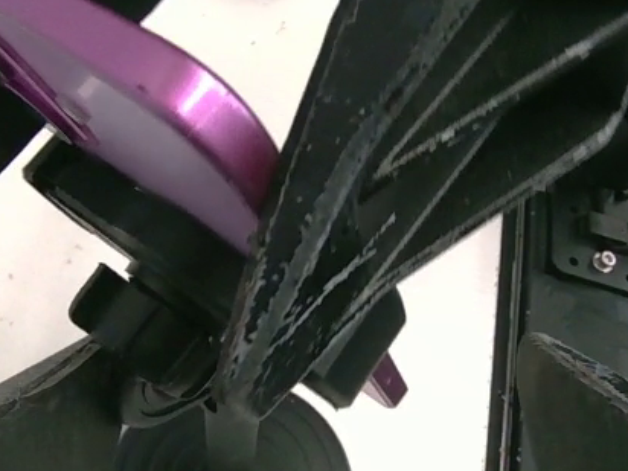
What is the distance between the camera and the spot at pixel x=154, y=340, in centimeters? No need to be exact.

Around 12 centimeters.

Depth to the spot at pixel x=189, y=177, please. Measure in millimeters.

Around 89 millimeters.

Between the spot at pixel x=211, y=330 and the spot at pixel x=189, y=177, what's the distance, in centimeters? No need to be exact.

Around 4 centimeters.

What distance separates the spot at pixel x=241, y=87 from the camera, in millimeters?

Around 423 millimeters.

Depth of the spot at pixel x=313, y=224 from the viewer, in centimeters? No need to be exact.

Around 8 centimeters.

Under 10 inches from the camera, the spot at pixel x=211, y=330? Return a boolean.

True

